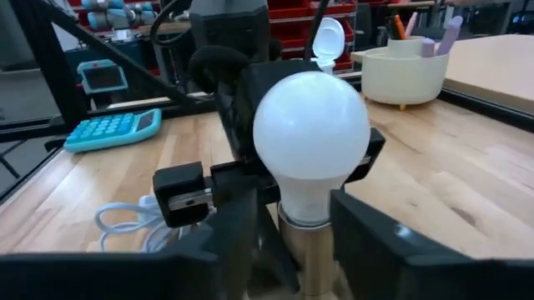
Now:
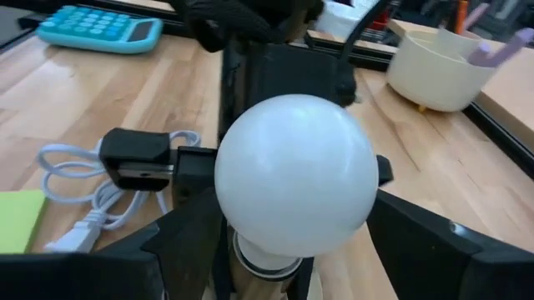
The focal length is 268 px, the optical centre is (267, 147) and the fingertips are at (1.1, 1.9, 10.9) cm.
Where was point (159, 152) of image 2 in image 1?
[198, 174]
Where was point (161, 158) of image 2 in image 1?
[199, 181]
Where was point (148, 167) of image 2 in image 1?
[190, 194]
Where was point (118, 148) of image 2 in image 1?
[166, 180]
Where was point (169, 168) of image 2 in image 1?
[207, 191]
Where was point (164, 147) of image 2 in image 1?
[200, 171]
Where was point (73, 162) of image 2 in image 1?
[121, 223]
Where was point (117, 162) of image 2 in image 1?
[166, 198]
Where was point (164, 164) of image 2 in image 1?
[202, 189]
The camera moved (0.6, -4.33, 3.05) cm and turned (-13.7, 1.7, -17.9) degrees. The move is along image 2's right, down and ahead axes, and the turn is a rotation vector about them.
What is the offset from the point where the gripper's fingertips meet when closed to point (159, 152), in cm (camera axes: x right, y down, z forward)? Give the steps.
Match in image 1: (198, 174)
Lens distortion: small
Without the rotation = (198, 174) rotated by (13.7, -1.7, 17.9) degrees = (194, 86)
Parallax in y = 86 - 152 = -66 px
Pixels from centre = 86 - 147 = -61 px
Depth = (focal length * move down - pixels from centre * move ahead) / parallax = (268 * (-4.33) - (-61) * 3.05) / (-66) = (-1160.44 - (-186.05)) / (-66) = -974.39 / (-66) = 14.8 cm
Right of the camera = (x - centre x) * depth / focal length = (159 - 267) * 14.8 / 268 = -6.0 cm
Down from the camera = (y - centre y) * depth / focal length = (152 - 147) * 14.8 / 268 = 0.3 cm
Offset = (right, down, depth) - fingertips = (-6.0, 0.3, 14.8) - (1.1, 1.9, 10.9) = (-7.1, -1.6, 3.9) cm
Between the fingers? no
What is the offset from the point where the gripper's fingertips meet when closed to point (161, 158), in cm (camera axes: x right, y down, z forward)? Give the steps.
Match in image 1: (199, 181)
Lens distortion: small
Without the rotation = (199, 181) rotated by (13.7, -1.7, 17.9) degrees = (193, 93)
Parallax in y = 93 - 158 = -65 px
Pixels from centre = 93 - 147 = -54 px
Depth = (focal length * move down - pixels from centre * move ahead) / parallax = (268 * (-4.33) - (-54) * 3.05) / (-65) = (-1160.44 - (-164.7)) / (-65) = -995.74 / (-65) = 15.3 cm
Right of the camera = (x - centre x) * depth / focal length = (161 - 267) * 15.3 / 268 = -6.1 cm
Down from the camera = (y - centre y) * depth / focal length = (158 - 147) * 15.3 / 268 = 0.6 cm
Offset = (right, down, depth) - fingertips = (-6.1, 0.6, 15.3) - (1.1, 1.9, 10.9) = (-7.2, -1.3, 4.4) cm
Between the fingers? no
